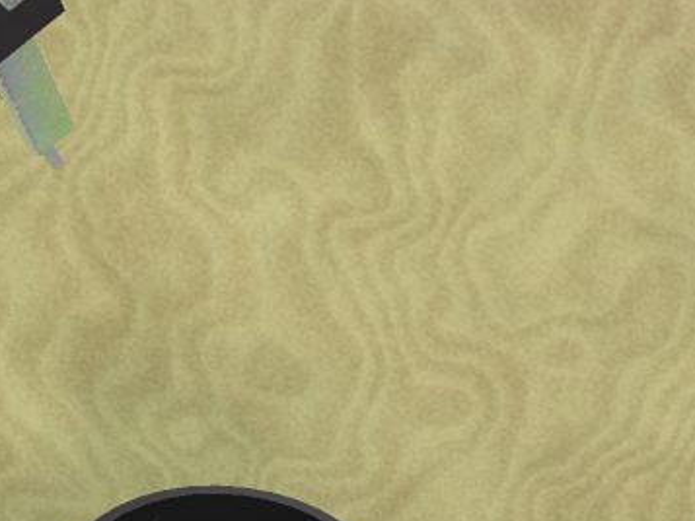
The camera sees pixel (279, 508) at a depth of 0.56 metres.
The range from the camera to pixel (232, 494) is 0.56 metres.
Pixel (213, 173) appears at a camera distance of 0.93 metres.
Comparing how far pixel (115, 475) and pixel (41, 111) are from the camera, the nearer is pixel (41, 111).
